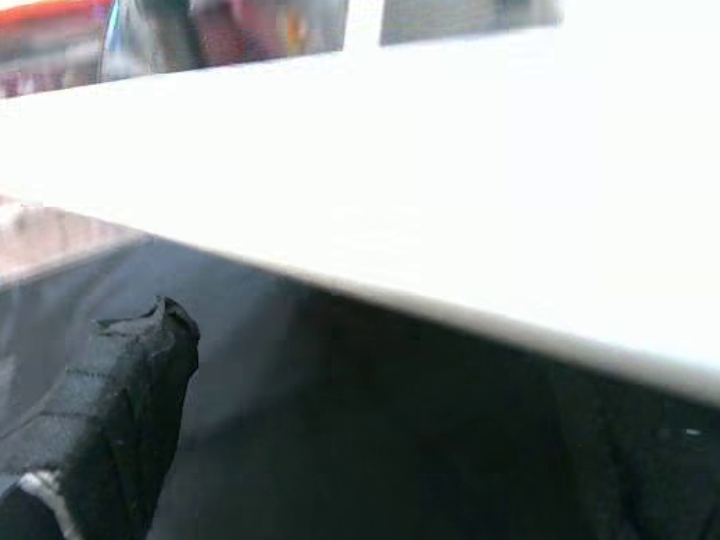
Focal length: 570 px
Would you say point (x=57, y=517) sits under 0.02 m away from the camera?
no
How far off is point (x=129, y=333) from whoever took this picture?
about 8.1 cm
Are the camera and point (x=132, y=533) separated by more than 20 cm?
no
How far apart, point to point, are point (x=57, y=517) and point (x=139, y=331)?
about 2.9 cm
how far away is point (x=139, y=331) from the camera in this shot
about 8.2 cm
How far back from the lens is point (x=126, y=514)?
about 7.1 cm
